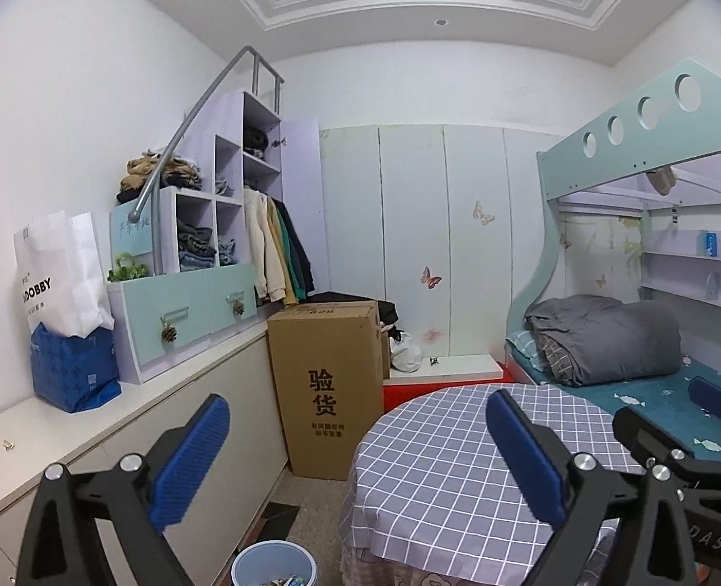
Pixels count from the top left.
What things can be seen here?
There is a cardboard box, a table with a checked cloth, a bunk bed with bedding, shelves of clothes, two bags, a bin and parts of the grippers.
What distance separates the spot at pixel column 404, row 292 from the camera, in m?
1.90 m
Find how much deeper the spot at pixel column 422, row 362 is than the round table near column 457, row 467 in this image. I need it in m.
1.38 m
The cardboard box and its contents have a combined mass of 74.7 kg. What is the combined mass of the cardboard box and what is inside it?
The combined mass is 74.7 kg.
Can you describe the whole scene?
This is a cluttered bedroom with pale walls and butterfly decorations on the back panels. A pale green bed frame stands on the right, and purple and green shelves holding clothes are on the left above a long white cabinet. Black gripper arms with blue pads reach in from the bottom of the view.
What's the camera depth reading for the spot at pixel column 255, row 117, in m?
1.58 m
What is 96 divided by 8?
96 divided by 8 is 12.
What depth does the camera see the spot at pixel column 500, row 433 at, in m?
0.10 m
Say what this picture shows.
It shows a small bedroom seen from behind black and blue grippers, with a bed, a covered table and clothes storage.
